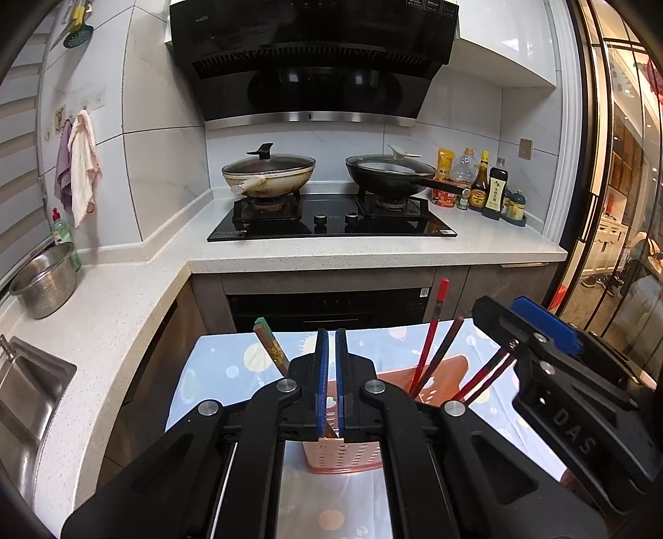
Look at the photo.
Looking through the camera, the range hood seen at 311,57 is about 25 inches away.
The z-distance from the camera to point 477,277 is 28 inches.
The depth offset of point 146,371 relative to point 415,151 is -27 inches.
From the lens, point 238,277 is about 25 inches away.
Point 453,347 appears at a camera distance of 17 inches.
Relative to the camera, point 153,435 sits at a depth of 13 inches.
